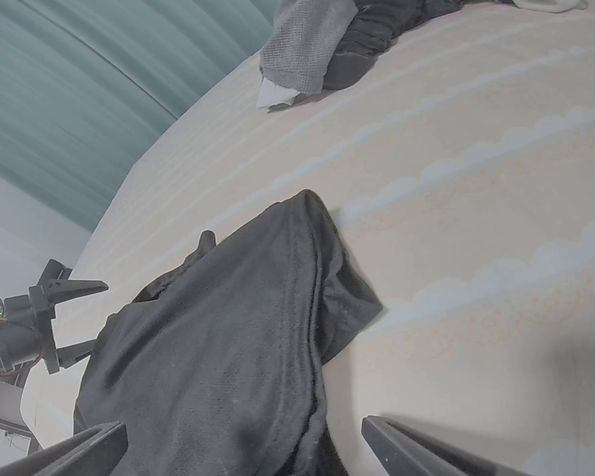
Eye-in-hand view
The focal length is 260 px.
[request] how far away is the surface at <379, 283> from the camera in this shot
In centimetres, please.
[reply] That's 13.3cm.
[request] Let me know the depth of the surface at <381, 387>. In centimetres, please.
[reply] Maybe 10.0cm.
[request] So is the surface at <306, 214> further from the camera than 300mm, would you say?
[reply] No.
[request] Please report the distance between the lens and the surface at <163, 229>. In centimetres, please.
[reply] Its depth is about 36.3cm.
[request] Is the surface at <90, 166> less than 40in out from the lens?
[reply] No.
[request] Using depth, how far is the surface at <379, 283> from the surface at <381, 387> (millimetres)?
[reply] About 52mm apart.
